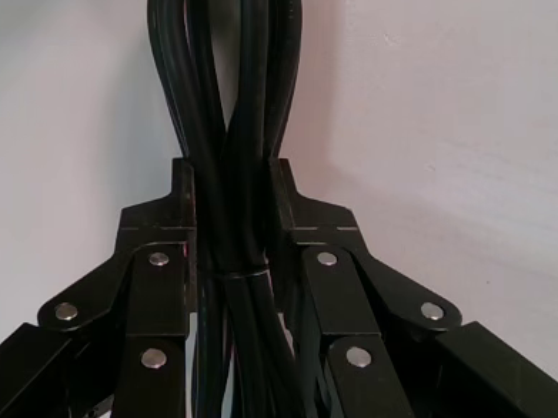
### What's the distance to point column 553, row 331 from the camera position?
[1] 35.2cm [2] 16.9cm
[2] 16.9cm

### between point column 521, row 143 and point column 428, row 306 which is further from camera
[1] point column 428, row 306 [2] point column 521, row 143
[2] point column 521, row 143

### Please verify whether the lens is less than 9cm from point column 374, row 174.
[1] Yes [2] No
[2] No

